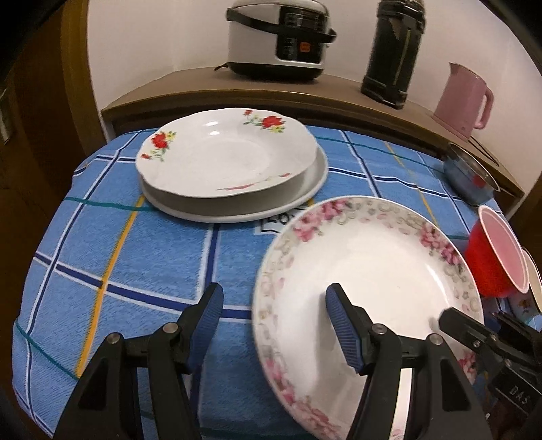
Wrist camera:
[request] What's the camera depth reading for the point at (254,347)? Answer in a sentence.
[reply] The estimated depth of the point at (254,347) from the camera is 10.4 cm.
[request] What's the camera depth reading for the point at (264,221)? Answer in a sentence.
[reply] The estimated depth of the point at (264,221) from the camera is 16.3 cm.
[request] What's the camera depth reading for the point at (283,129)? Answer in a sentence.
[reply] The estimated depth of the point at (283,129) from the camera is 21.9 cm.
